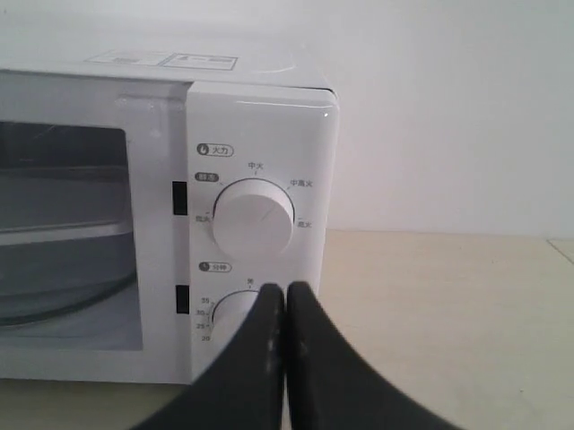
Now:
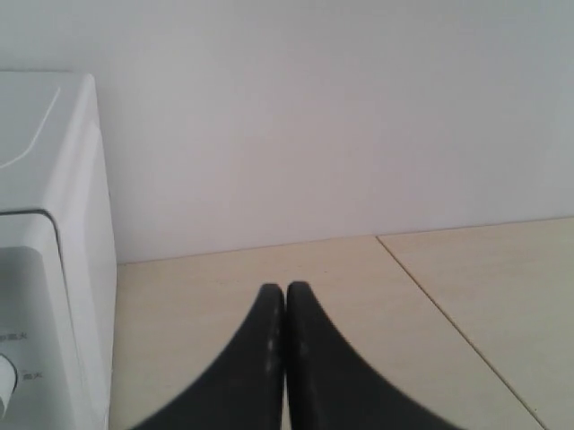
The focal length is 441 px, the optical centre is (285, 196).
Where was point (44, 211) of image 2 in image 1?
[332, 91]
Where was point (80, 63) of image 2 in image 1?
[296, 35]
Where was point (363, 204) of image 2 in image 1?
[539, 201]
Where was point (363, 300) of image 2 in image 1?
[539, 293]
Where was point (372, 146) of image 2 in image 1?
[559, 137]
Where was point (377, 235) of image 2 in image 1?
[548, 238]
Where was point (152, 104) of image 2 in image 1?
[348, 77]
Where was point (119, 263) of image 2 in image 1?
hidden
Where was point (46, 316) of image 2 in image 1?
[327, 171]
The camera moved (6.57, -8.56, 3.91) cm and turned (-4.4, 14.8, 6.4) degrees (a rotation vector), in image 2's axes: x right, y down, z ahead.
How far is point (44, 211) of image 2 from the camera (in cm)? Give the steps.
Match in image 1: (332, 91)
Lens distortion: small
Corrected for the turn = (332, 91) rotated by (4.4, -14.8, -6.4) degrees = (203, 55)
Shift in x = 203 - 44 = 159 px
Pixels from centre = 203 - 285 = -82 px
Depth = (focal length × move right - pixels from centre × move ahead) / shift = (441 × 6.57 - (-82) × 3.91) / 159 = (2897.37 - (-320.62)) / 159 = 3217.99 / 159 = 20.2 cm
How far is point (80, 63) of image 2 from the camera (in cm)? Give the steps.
Match in image 1: (296, 35)
Lens distortion: small
Corrected for the turn = (296, 35) rotated by (4.4, -14.8, -6.4) degrees = (157, -4)
Shift in x = 157 - 80 = 77 px
Pixels from centre = 157 - 285 = -128 px
Depth = (focal length × move right - pixels from centre × move ahead) / shift = (441 × 6.57 - (-128) × 3.91) / 77 = (2897.37 - (-500.48)) / 77 = 3397.85 / 77 = 44.1 cm
